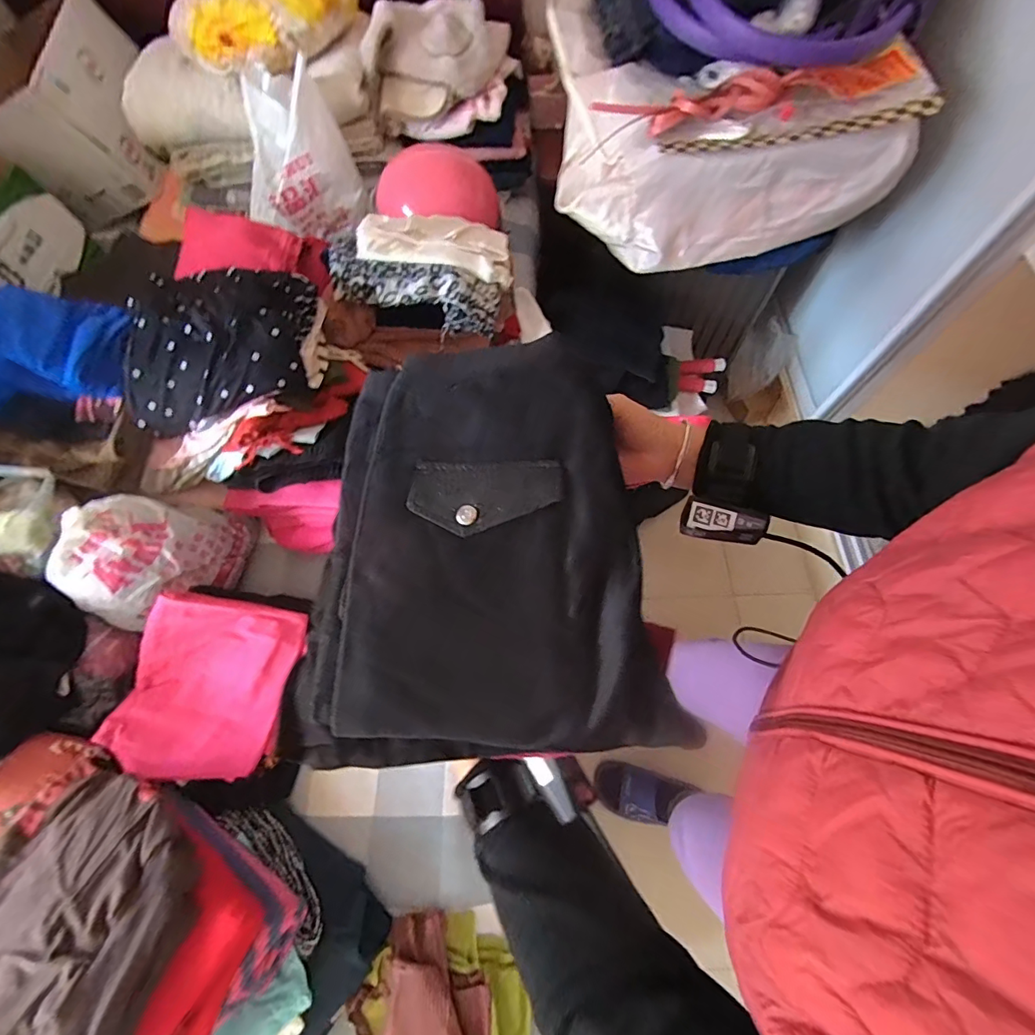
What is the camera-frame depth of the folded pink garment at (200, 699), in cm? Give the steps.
Edges: (230, 597), (174, 782)
True size parallel to the image plane ~ 27.6 cm
Size in the image = sqrt((230 - 174)**2 + (782 - 597)**2) = 193 px
Focal length ~ 460 px
Depth = focal length * true size / size in the image = 460 * 27.6 / 193 = 65.8 cm
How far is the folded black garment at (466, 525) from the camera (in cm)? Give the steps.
Edges: (494, 346), (491, 758)
True size parallel to the image plane ~ 31.4 cm
Size in the image = sqrt((494 - 491)**2 + (758 - 346)**2) = 412 px
Depth = focal length * true size / size in the image = 460 * 31.4 / 412 = 35.1 cm
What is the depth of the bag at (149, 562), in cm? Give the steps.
Edges: (45, 564), (245, 562)
True size parallel to the image plane ~ 30.1 cm
Size in the image = sqrt((245 - 45)**2 + (564 - 562)**2) = 200 px
Depth = focal length * true size / size in the image = 460 * 30.1 / 200 = 69.2 cm
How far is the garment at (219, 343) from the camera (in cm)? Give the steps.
Edges: (122, 389), (314, 390)
True size parallel to the image plane ~ 28.0 cm
Size in the image = sqrt((314 - 122)**2 + (390 - 389)**2) = 192 px
Depth = focal length * true size / size in the image = 460 * 28.0 / 192 = 67.1 cm
